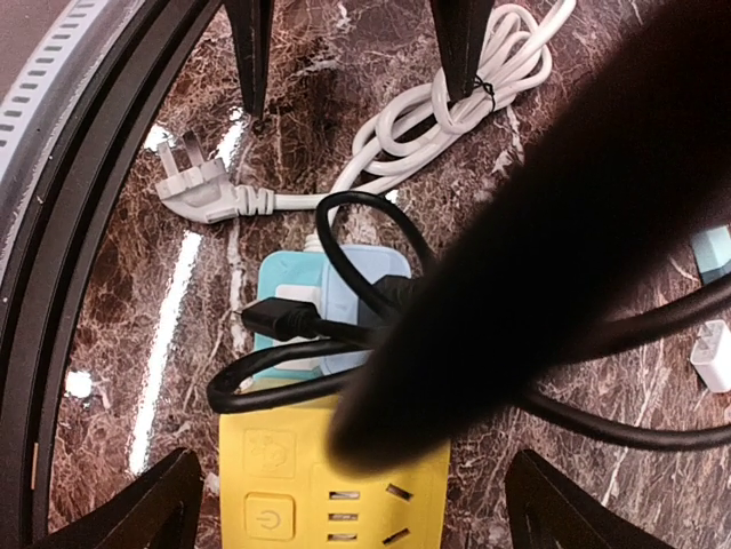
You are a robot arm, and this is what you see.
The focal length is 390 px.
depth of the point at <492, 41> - 21 centimetres
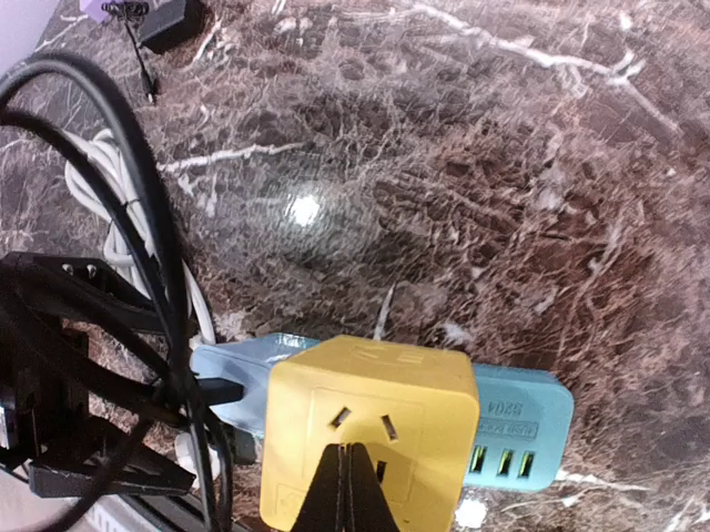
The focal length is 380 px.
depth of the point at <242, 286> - 22 centimetres
